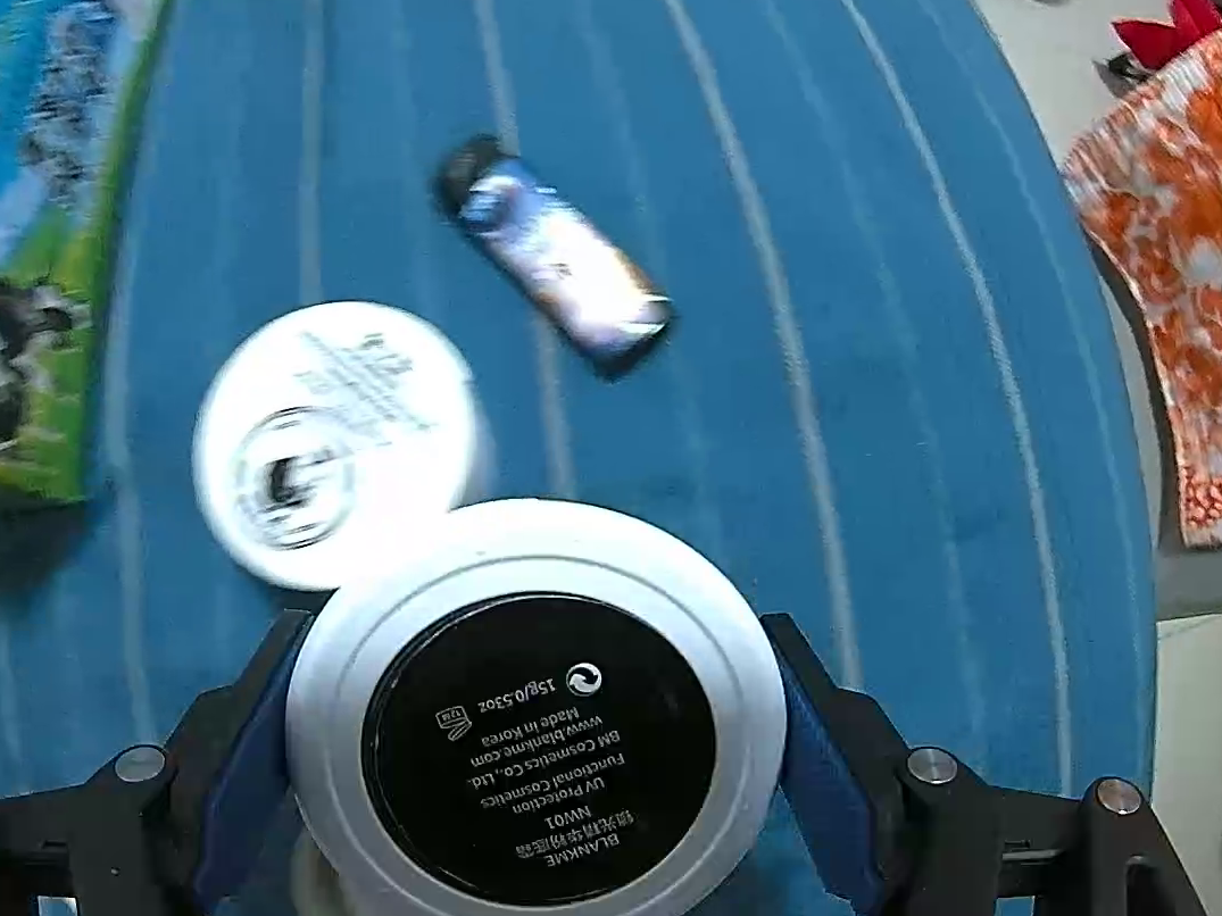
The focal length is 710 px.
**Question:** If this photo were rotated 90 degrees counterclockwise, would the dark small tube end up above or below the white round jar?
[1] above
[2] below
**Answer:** [1]

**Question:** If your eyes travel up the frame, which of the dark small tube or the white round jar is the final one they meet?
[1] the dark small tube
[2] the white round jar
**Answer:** [1]

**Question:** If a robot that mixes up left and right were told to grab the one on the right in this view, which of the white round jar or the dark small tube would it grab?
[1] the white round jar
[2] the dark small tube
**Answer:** [1]

